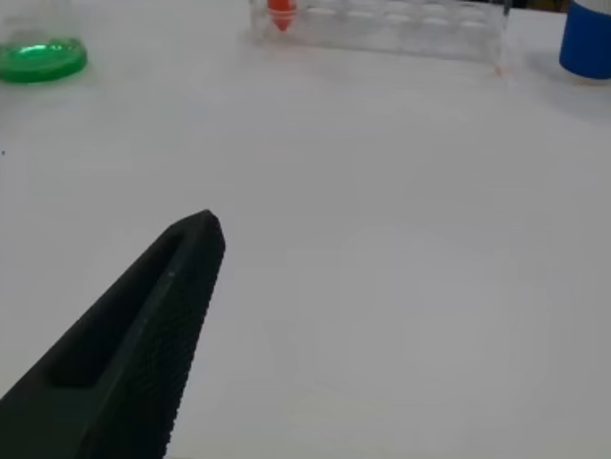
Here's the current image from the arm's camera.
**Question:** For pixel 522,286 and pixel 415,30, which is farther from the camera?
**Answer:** pixel 415,30

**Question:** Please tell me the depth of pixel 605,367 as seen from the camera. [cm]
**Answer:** approximately 25 cm

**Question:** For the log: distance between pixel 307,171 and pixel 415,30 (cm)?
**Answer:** approximately 23 cm

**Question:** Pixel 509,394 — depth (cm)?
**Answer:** approximately 24 cm

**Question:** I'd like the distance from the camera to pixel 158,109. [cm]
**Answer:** approximately 44 cm

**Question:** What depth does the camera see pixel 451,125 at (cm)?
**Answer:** approximately 42 cm

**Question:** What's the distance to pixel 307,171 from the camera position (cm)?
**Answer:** approximately 37 cm

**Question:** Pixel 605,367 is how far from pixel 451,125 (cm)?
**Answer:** approximately 23 cm

